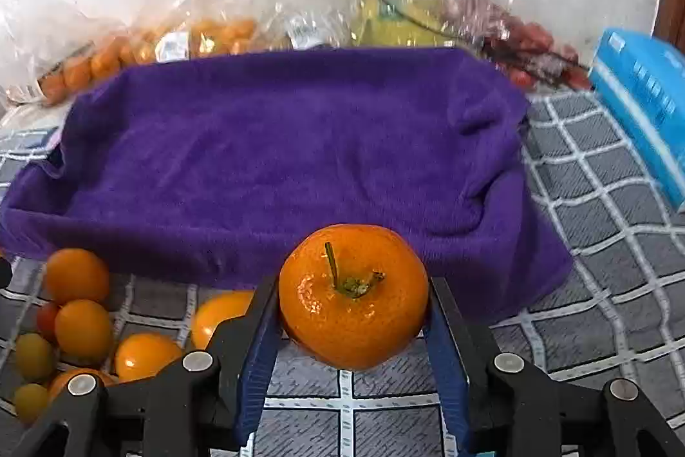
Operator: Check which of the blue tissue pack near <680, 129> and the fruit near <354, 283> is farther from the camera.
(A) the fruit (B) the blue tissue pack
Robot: (B) the blue tissue pack
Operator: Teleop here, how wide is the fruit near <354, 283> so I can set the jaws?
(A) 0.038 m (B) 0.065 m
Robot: (A) 0.038 m
